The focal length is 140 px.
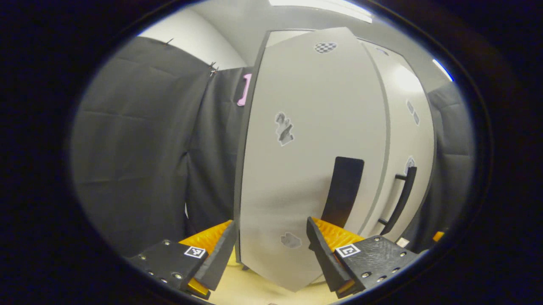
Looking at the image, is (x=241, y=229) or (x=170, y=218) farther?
(x=170, y=218)

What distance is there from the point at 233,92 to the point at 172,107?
47.1cm

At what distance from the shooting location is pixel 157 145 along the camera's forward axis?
62.3cm

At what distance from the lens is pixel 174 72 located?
1.956 ft

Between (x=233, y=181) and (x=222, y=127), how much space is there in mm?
432

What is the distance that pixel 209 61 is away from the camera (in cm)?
91.7

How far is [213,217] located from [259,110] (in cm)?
98.2

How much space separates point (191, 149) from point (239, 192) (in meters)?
0.780

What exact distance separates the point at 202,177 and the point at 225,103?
0.636 metres

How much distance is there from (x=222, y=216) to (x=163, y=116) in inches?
35.57

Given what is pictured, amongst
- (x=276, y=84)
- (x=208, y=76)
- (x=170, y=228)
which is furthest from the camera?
(x=208, y=76)

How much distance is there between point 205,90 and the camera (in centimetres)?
93.1

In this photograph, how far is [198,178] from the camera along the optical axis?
873 millimetres

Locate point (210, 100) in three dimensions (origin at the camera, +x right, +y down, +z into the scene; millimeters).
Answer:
(-475, -470, 904)

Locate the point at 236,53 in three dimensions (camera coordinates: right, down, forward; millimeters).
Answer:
(-614, -2019, 1705)

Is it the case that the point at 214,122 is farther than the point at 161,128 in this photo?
Yes

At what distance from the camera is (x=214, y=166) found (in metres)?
0.864

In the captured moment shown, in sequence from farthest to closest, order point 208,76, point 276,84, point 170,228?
point 208,76 > point 170,228 > point 276,84

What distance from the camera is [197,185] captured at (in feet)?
2.850

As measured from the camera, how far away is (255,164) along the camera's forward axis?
0.955 ft

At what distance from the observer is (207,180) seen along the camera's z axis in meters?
0.865

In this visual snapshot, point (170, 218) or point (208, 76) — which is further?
point (208, 76)

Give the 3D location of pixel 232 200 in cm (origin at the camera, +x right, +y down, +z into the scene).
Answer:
(-27.1, 37.1, 86.4)
